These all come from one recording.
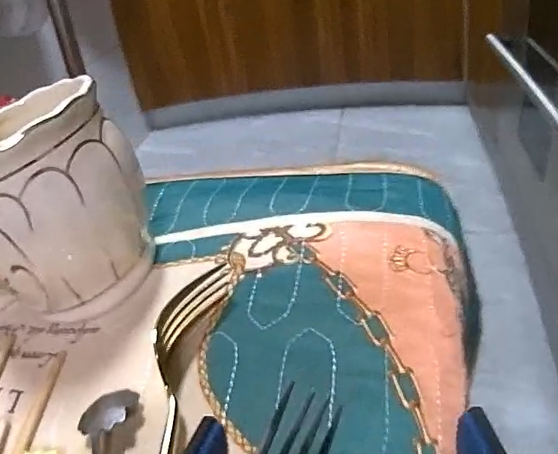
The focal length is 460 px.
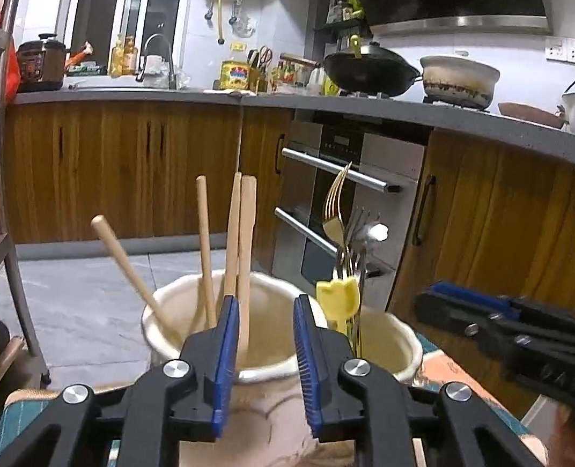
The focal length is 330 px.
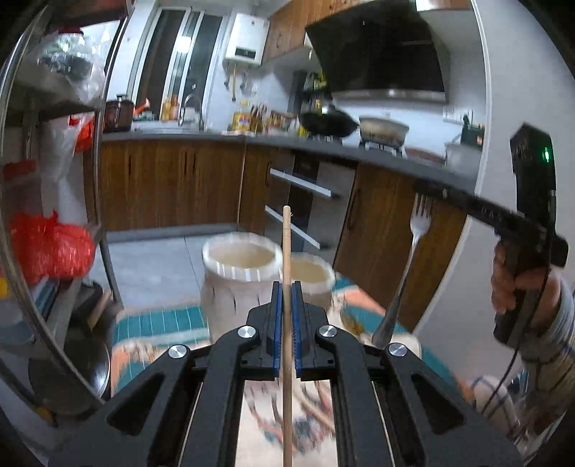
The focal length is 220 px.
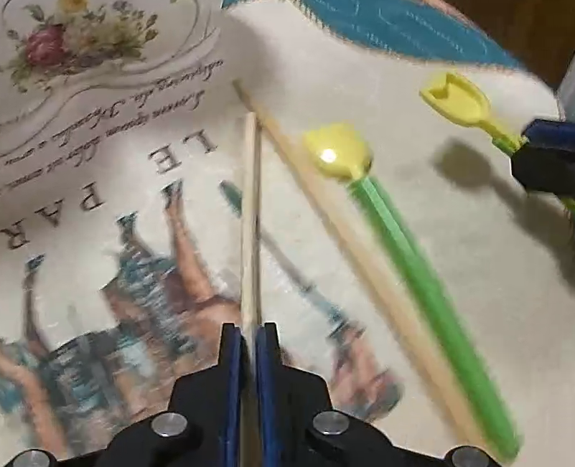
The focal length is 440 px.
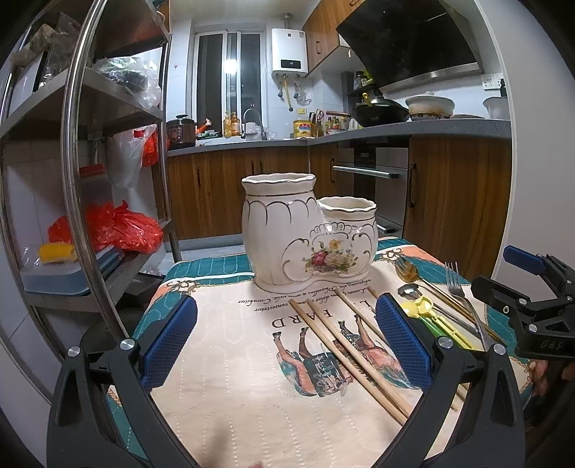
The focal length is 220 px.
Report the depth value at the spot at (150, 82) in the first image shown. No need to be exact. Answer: The camera is 1.65 m from the spot at (150, 82) in the first image shown.
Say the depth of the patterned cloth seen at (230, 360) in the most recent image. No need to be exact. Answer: The patterned cloth seen at (230, 360) in the most recent image sits about 0.16 m away.
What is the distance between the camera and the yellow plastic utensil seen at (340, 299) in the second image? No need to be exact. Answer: Looks like 0.18 m.
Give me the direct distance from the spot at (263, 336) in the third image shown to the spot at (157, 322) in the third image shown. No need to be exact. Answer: I'd say 0.25 m.
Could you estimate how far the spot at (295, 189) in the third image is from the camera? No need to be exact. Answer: Its depth is about 1.02 m.
